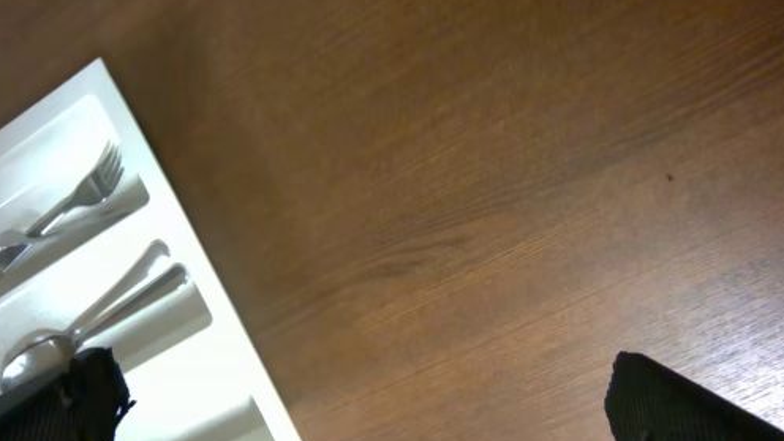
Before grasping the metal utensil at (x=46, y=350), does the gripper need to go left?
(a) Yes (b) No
a
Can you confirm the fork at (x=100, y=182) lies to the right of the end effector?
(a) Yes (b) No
b
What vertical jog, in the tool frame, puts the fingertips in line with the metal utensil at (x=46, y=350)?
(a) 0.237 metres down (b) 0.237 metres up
a
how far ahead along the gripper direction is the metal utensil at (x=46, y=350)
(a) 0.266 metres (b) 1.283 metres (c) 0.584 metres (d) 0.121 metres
a
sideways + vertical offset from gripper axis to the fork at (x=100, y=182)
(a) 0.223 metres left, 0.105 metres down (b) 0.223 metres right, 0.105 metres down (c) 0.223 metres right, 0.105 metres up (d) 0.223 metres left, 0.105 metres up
a
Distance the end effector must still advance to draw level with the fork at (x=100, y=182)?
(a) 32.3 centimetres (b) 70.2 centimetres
a
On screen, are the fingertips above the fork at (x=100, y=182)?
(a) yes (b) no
b
